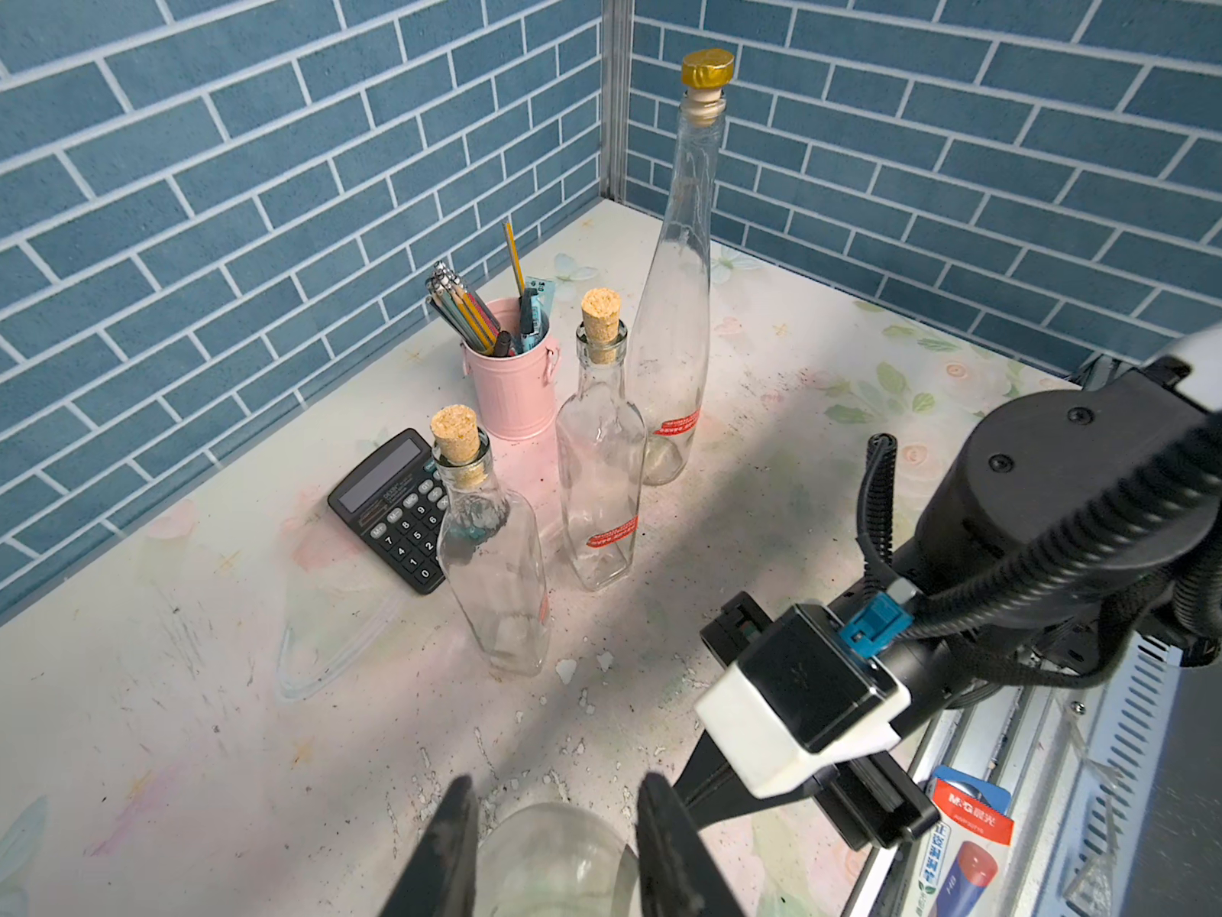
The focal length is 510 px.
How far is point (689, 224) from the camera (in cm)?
35.9
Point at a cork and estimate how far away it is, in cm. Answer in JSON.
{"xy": [602, 300], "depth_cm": 28.7}
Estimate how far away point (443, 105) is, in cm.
61.5
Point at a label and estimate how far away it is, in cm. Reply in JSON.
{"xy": [617, 533], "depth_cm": 42.8}
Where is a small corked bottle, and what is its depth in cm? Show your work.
Pixel: (490, 555)
Edge pixels: (437, 547), (539, 533)
Span in the image = sqrt((539 - 437)^2 + (547 - 533)^2) = 103 px
Physical span: about 6.2 cm
Distance = focal length * physical span / span in the image = 510 * 6.2 / 103 = 30.7 cm
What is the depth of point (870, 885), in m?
0.357
